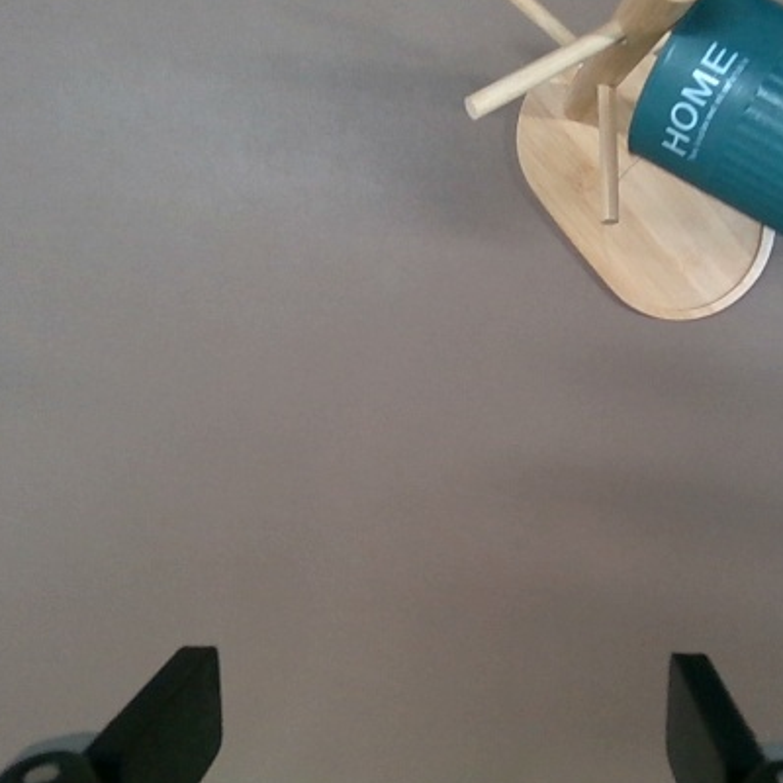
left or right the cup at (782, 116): right
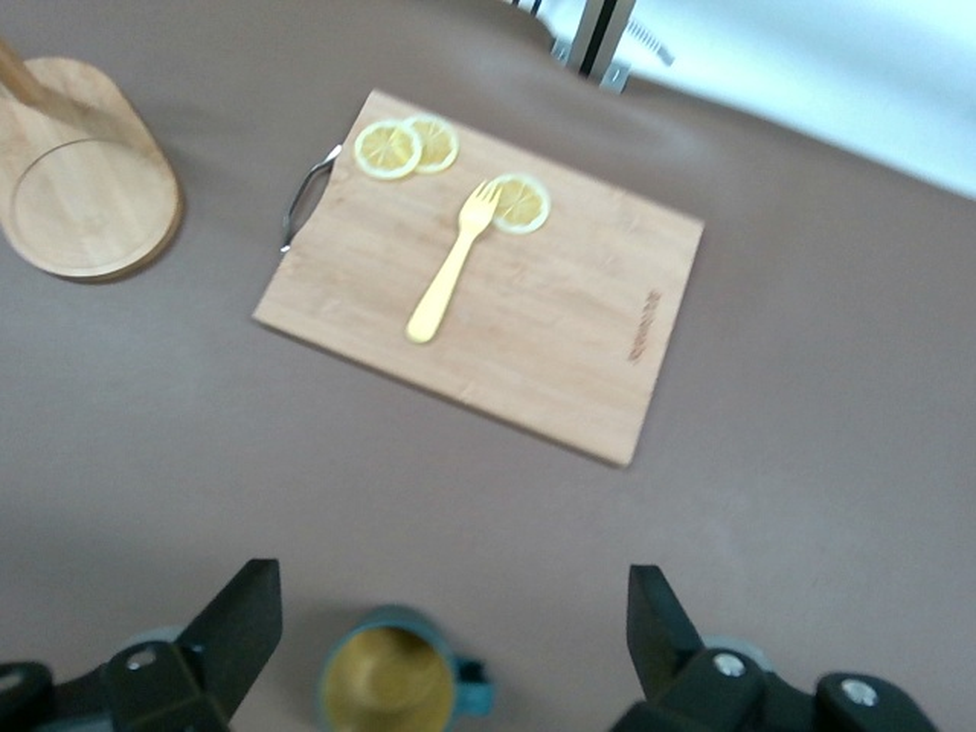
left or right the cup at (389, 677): left
